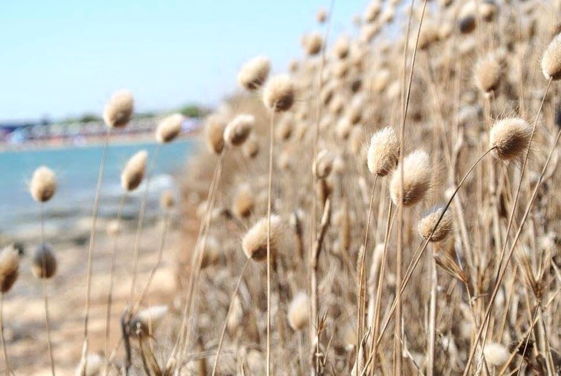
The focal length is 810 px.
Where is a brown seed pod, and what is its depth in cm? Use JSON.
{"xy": [411, 179], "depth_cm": 39.8}
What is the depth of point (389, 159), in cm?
41.2
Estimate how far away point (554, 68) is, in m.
0.44
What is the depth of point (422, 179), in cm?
39.9
